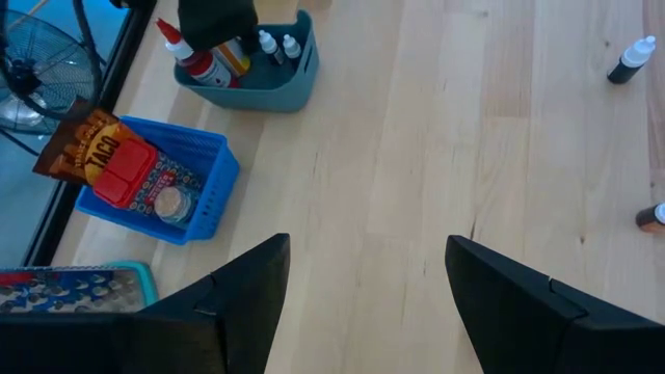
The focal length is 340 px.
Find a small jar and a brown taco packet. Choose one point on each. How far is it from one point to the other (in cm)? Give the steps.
Small jar: at (177, 201), depth ≈ 32.0 cm
Brown taco packet: at (84, 143), depth ≈ 31.9 cm
Offset across the image ≈ 10.4 cm
Depth offset = 32.0 - 31.9 = 0.1 cm
Total distance = √(offset across the image² + depth offset²) = √(10.4² + 0.1²) = 10.4 cm
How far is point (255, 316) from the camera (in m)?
0.075
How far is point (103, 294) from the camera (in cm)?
32.4
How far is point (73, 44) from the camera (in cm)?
138.4
